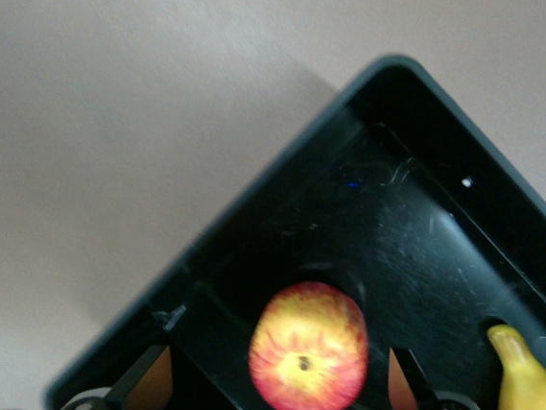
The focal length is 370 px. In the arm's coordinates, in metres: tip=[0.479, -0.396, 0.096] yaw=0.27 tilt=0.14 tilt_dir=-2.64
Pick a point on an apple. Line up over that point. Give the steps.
Apple: pixel (310, 341)
Going straight down, the gripper lands at: (291, 339)
Gap right in the picture ~ 0.010 m
Gap up in the picture ~ -0.001 m
Picture right, in the arm's axes = (cos(yaw), sin(yaw)) = (cos(0.27), sin(0.27)) = (0.964, 0.267)
Picture up, in the arm's axes = (-sin(yaw), cos(yaw)) = (-0.267, 0.964)
Move = gap right * picture right + gap up * picture up = 0.010 * (0.964, 0.267) + (-0.001) * (-0.267, 0.964) = (0.010, 0.002) m
Goal = tip + move = (0.479, -0.396) + (0.010, 0.002) = (0.489, -0.394) m
Length of the move = sqrt(0.010**2 + 0.002**2) = 0.010 m
Lined up already (within 0.02 m)? 0.010 < 0.02, so yes
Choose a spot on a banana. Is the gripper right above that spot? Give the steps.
Banana: pixel (532, 392)
Going straight down, the gripper lands at: (291, 339)
Gap right in the picture ~ 0.140 m
Gap up in the picture ~ -0.047 m
Picture right, in the arm's axes = (cos(yaw), sin(yaw)) = (cos(0.27), sin(0.27)) = (0.964, 0.267)
Picture up, in the arm's axes = (-sin(yaw), cos(yaw)) = (-0.267, 0.964)
Move = gap right * picture right + gap up * picture up = 0.140 * (0.964, 0.267) + (-0.047) * (-0.267, 0.964) = (0.148, -0.008) m
Goal = tip + move = (0.479, -0.396) + (0.148, -0.008) = (0.627, -0.404) m
Length of the move = sqrt(0.148**2 + (-0.008)**2) = 0.148 m
Lined up (within 0.02 m)? 0.148 >= 0.02, so no
